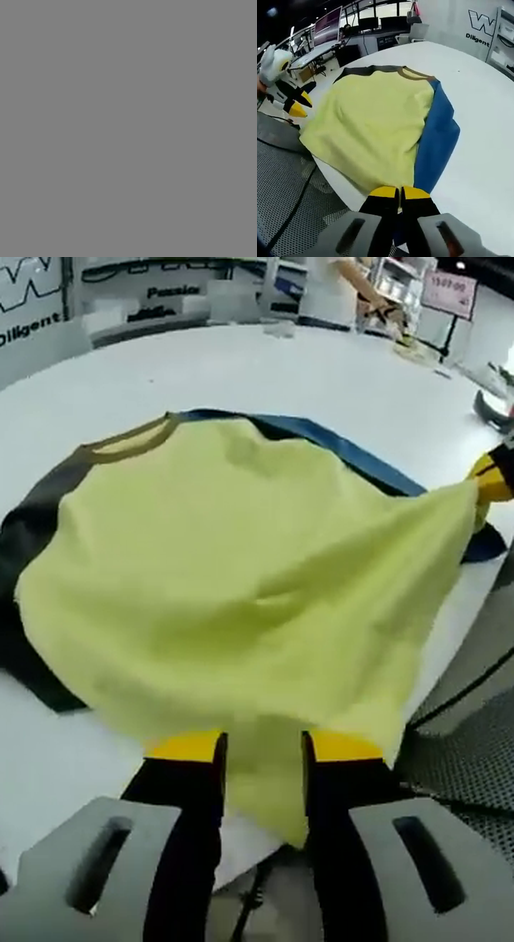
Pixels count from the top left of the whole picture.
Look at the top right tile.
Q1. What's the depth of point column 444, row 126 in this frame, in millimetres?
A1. 204

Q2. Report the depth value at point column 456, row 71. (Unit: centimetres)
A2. 37.5

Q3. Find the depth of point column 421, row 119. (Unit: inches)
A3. 8.4

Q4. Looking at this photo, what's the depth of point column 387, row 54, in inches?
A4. 20.5

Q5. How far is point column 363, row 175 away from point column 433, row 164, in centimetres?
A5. 11.1

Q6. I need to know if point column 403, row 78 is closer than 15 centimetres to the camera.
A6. no

